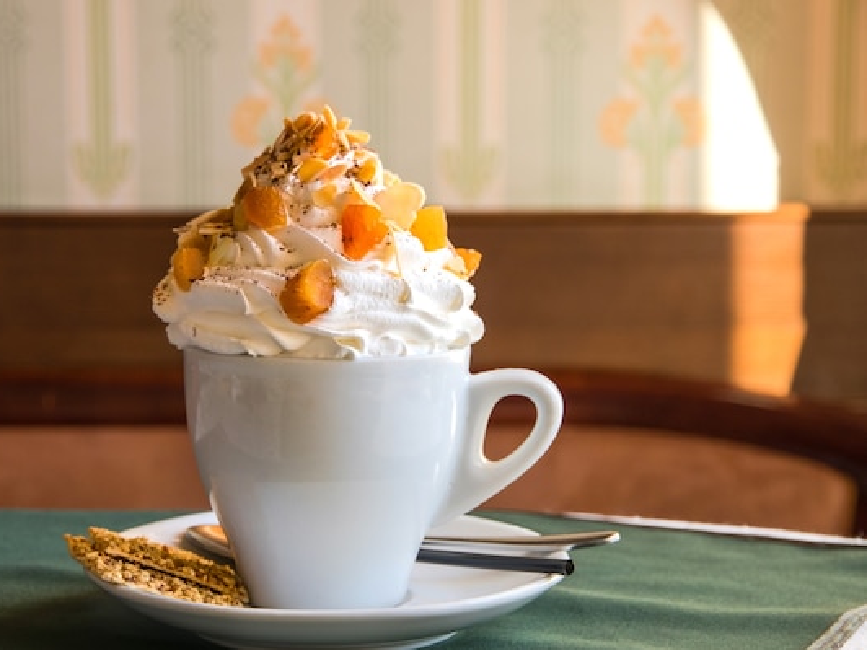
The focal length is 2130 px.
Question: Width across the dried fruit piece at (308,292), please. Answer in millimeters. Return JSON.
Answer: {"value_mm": 15}

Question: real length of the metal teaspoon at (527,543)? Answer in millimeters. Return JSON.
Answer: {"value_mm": 147}

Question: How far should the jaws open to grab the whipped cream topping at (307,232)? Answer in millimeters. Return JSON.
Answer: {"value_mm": 92}

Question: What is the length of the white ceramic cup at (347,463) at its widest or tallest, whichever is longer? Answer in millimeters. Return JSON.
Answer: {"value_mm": 111}

